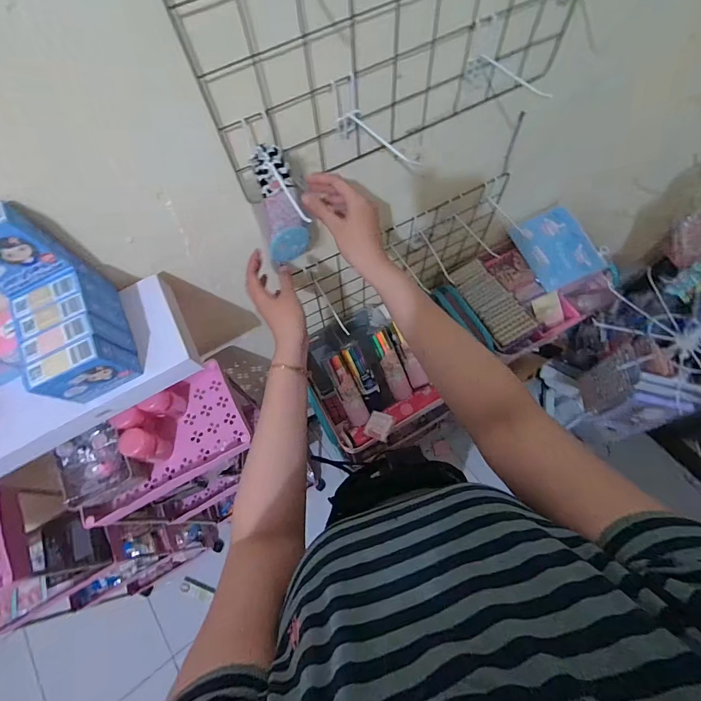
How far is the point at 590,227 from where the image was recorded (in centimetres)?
102.2

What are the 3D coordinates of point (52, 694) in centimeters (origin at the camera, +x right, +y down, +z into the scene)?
(-94.6, 109.5, 121.0)

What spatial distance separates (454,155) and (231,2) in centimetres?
42.6

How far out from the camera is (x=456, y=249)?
0.941 meters

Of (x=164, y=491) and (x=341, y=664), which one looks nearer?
(x=341, y=664)

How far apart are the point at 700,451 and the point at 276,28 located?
5.857ft

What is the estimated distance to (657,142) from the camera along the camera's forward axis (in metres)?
0.811

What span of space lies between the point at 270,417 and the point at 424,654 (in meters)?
0.296

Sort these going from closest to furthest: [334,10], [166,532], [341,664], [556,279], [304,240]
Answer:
[341,664] → [334,10] → [304,240] → [556,279] → [166,532]

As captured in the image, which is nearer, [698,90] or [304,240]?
[304,240]

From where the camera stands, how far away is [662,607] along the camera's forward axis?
196 mm

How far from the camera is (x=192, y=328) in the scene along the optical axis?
749mm

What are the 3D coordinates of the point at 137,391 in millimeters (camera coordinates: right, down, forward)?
(-286, 55, 511)

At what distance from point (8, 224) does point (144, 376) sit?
8.38 inches

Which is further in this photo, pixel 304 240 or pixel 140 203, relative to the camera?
pixel 304 240

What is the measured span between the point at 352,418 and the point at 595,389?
1.945ft

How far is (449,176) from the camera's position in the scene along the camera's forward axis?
0.697 meters

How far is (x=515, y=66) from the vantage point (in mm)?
557

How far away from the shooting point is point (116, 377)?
469 millimetres

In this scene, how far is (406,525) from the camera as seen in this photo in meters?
0.312

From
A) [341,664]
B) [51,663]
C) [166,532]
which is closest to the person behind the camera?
[341,664]

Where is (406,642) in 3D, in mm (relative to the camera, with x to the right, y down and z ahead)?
(33, 174, 227)

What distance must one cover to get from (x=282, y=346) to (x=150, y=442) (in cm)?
33.8
